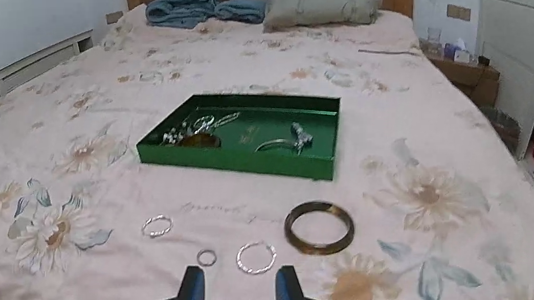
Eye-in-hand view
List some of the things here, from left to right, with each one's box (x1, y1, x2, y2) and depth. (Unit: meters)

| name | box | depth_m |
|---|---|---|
| green tray | [137, 94, 340, 180] | 0.565 |
| small silver ring | [193, 115, 216, 133] | 0.561 |
| silver jewelry | [255, 122, 314, 155] | 0.474 |
| brown bangle | [284, 201, 355, 255] | 0.309 |
| wooden nightstand | [426, 55, 499, 107] | 1.201 |

